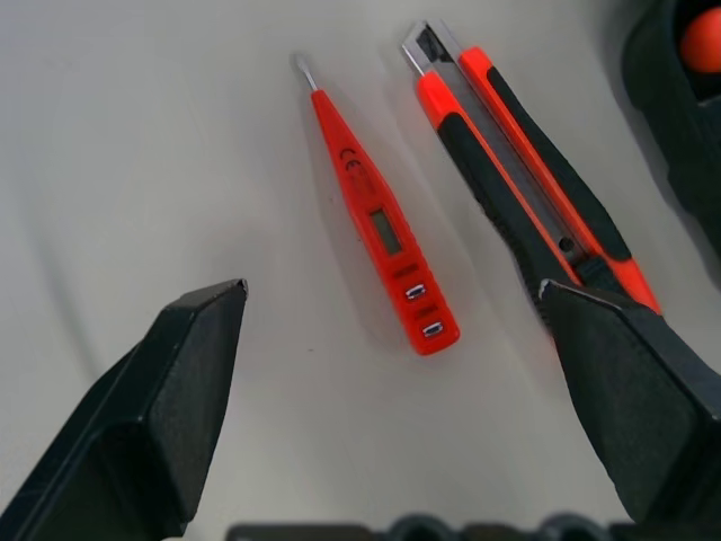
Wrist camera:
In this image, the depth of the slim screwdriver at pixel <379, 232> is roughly 0.16 m.
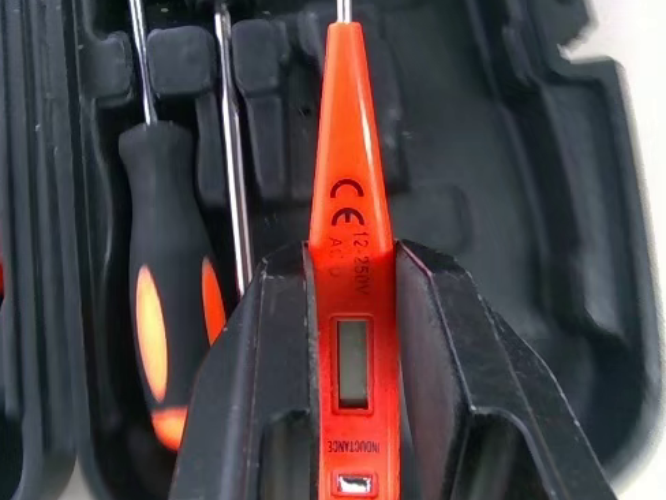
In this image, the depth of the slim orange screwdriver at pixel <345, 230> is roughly 0.10 m.
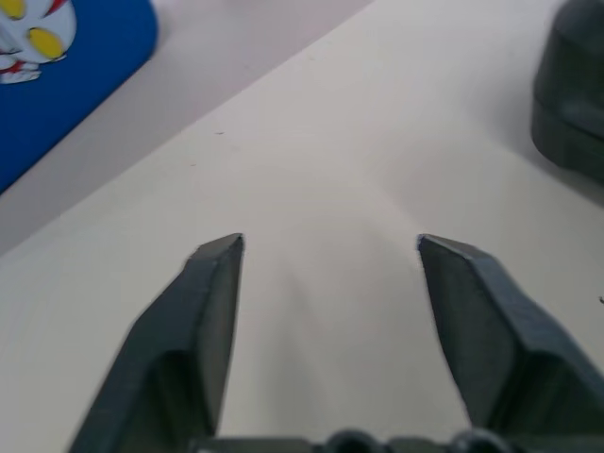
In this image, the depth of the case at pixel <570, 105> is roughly 0.14 m.
